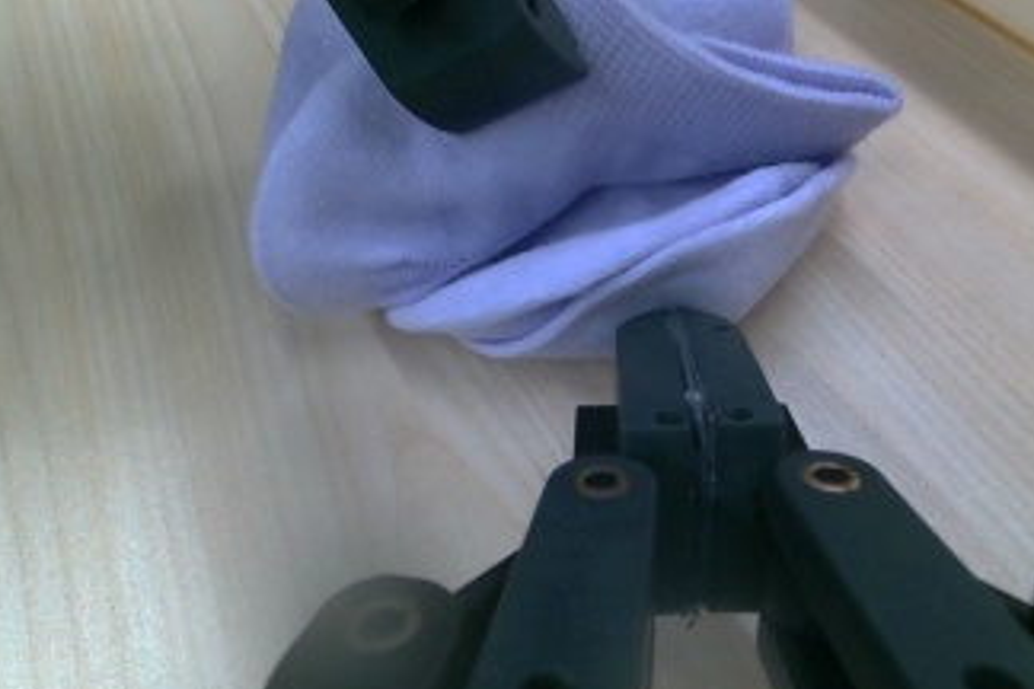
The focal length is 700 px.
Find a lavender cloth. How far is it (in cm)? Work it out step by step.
Location: (623, 202)
Edge pixels: (255, 200), (893, 111)
Size in pixels = √((893 − 255)² + (200 − 111)²) = 644 px
Actual size ≈ 9.1 cm
Distance from the camera = focal length × actual size / size in pixels = 700 × 9.1 / 644 = 9.9 cm
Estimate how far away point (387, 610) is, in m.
0.056
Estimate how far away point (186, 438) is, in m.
0.121
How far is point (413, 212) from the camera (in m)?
0.101
